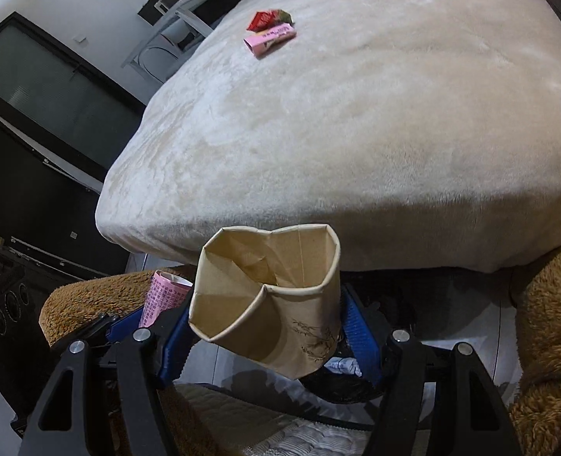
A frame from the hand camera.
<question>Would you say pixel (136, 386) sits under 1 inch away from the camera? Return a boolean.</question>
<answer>False</answer>
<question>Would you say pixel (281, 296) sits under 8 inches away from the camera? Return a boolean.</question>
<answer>True</answer>
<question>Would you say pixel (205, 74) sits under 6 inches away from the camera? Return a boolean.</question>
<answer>False</answer>
